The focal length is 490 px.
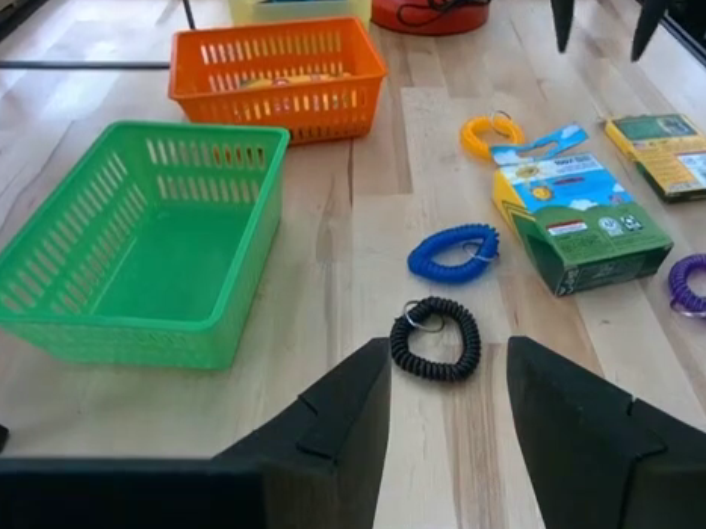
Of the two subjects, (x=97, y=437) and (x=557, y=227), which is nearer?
(x=97, y=437)

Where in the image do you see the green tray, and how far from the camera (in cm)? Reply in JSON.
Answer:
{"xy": [132, 241], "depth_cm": 32.3}

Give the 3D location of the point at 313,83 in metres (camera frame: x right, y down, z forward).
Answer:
(-0.027, -0.128, 0.353)

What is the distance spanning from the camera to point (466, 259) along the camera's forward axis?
303 mm

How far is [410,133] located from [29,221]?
26.6cm

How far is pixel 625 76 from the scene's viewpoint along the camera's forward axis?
1.504 feet

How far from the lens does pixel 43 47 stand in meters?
0.53

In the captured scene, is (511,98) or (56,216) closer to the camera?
(56,216)

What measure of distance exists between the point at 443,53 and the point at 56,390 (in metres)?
0.45

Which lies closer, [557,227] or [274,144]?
[557,227]

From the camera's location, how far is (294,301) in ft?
0.95

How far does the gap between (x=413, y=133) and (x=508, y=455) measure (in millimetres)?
269

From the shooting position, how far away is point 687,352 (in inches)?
9.74

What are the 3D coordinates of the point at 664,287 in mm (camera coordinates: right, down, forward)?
(190, 14, 279)

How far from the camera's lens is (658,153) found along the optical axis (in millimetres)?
354

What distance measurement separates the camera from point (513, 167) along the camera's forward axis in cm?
32.2

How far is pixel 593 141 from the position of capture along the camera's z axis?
0.39 metres
